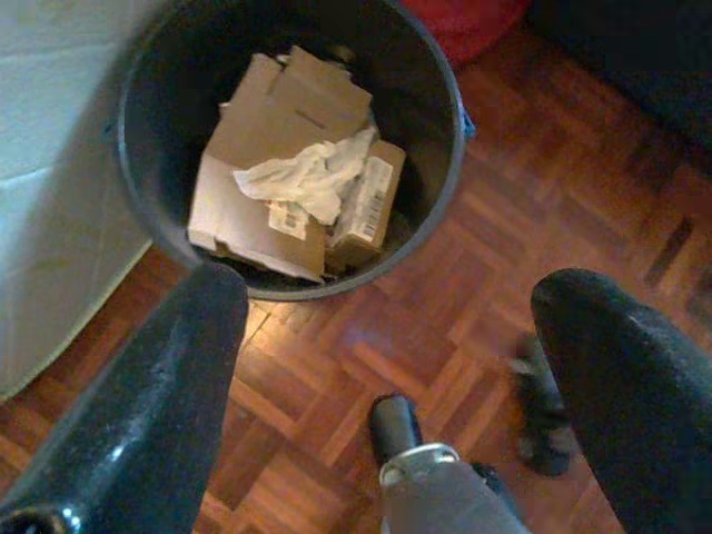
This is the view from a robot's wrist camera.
pixel 515,426 depth estimate = 669 millimeters
distance from pixel 551,434 to pixel 615,493 = 636 millimeters
viewer distance to pixel 77,344 = 666 millimeters
depth of pixel 347,194 = 551 millimeters
real distance pixel 77,344 to pixel 515,426 = 664 millimeters
pixel 615,493 compared to pixel 551,434, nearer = pixel 615,493
